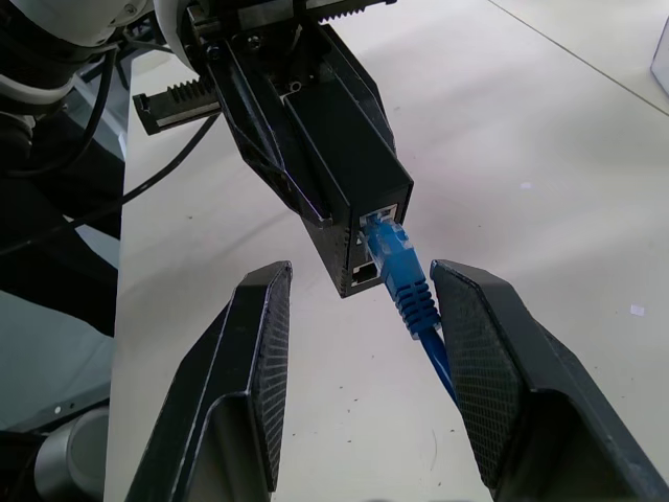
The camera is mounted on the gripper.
Pixel column 454, row 363 has a depth from the camera of 8.8cm.
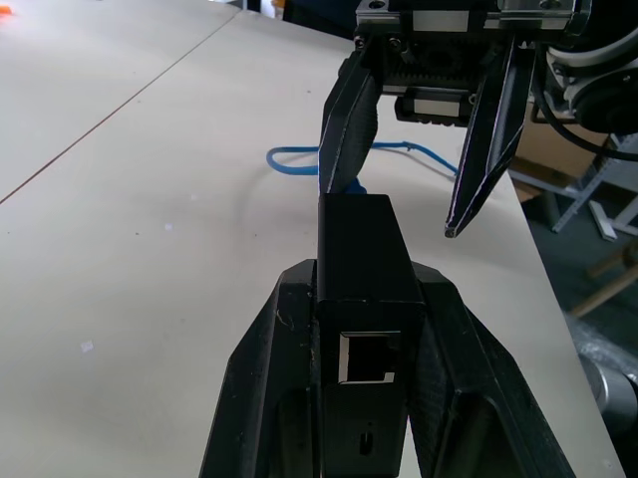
The small black box at pixel column 361, row 262 has a depth from the camera of 7.7cm.
